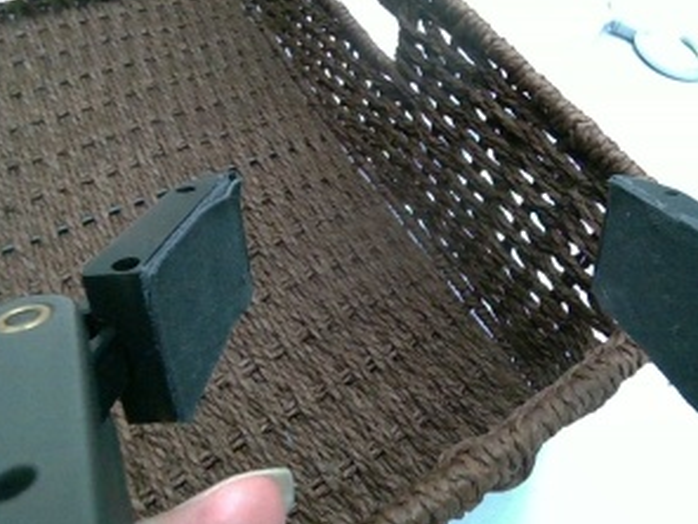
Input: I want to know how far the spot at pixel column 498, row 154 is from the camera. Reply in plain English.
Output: Along the camera's viewing axis, the spot at pixel column 498, row 154 is 18.1 cm out.
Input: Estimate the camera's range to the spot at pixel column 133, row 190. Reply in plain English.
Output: The depth of the spot at pixel column 133, row 190 is 26.7 cm.
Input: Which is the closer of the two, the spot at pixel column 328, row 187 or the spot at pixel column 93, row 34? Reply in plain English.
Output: Between the spot at pixel column 328, row 187 and the spot at pixel column 93, row 34, the one more in the foreground is the spot at pixel column 328, row 187.
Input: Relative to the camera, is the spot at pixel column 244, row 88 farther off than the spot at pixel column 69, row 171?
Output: Yes
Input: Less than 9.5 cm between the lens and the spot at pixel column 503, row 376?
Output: No
